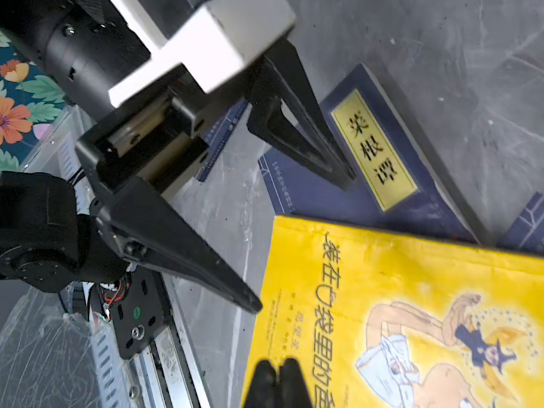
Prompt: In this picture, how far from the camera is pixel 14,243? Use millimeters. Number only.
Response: 339

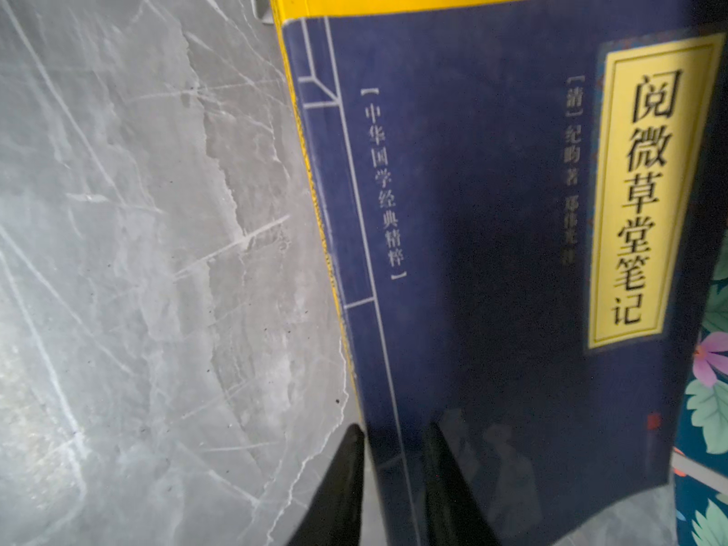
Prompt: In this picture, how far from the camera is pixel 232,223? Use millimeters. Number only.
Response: 135

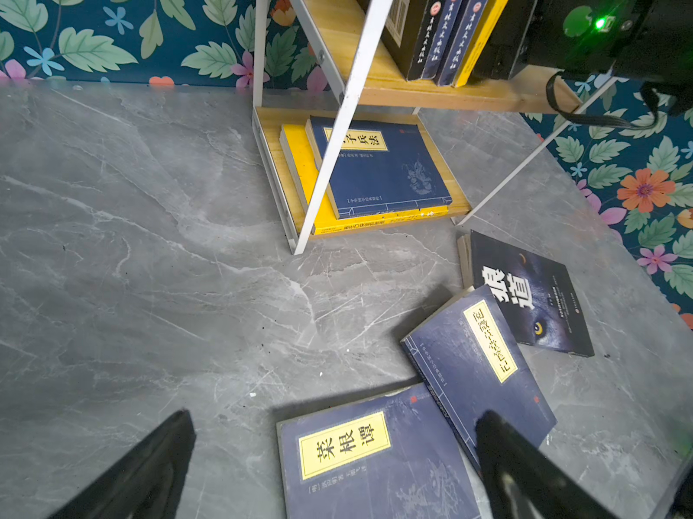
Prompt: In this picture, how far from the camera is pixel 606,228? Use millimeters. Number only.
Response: 669

